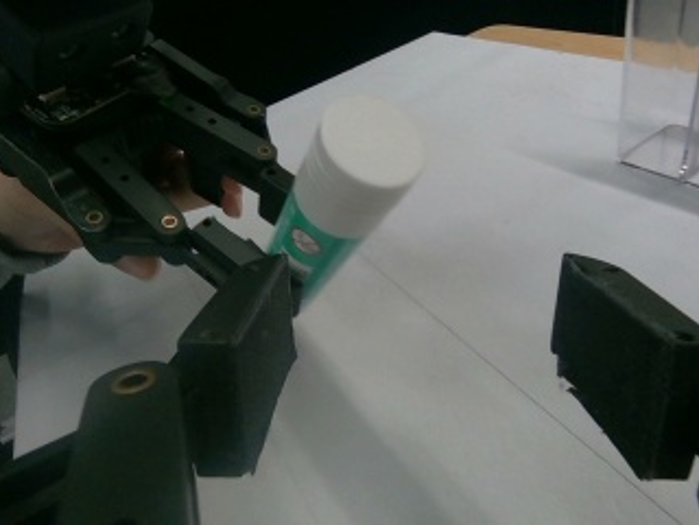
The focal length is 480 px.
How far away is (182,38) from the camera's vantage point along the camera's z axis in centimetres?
82.0

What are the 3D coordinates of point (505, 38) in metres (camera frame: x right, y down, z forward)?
(0.190, -0.272, 0.563)

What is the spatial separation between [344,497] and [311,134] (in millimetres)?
335

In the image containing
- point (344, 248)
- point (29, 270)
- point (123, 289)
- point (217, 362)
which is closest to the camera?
point (217, 362)

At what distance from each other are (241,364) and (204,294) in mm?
238

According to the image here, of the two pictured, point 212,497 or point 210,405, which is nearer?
point 210,405

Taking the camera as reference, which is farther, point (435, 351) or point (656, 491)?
point (435, 351)

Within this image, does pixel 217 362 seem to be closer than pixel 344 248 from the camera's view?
Yes

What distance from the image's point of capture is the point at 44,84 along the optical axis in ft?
0.55

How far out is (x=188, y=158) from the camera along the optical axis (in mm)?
212

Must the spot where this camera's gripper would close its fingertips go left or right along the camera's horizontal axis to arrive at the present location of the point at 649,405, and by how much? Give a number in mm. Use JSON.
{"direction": "right", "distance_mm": 29}

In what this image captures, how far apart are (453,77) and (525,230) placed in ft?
0.83

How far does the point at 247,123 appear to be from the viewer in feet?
0.63

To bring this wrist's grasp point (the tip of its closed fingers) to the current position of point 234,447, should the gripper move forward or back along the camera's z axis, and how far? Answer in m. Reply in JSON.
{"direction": "back", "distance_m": 0.040}

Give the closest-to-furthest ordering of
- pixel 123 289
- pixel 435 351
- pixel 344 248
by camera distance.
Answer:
pixel 344 248, pixel 435 351, pixel 123 289

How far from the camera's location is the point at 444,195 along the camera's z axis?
0.31 m

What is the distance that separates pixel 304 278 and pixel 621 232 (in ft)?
0.59

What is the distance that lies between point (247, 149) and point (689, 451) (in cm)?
16.0

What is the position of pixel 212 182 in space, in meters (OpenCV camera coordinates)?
(-0.059, -0.035, 0.211)

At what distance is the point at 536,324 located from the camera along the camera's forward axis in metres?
0.21

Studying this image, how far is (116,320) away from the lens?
30.1 cm

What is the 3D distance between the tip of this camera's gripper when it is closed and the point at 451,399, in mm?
101

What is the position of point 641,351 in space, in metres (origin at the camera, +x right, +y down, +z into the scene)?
(0.045, 0.014, 0.070)

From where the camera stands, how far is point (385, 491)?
174 mm

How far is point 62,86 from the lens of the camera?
0.17 m

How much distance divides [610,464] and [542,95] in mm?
312

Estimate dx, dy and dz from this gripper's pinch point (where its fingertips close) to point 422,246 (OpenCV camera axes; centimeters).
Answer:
(2.7, -1.6, 16.4)
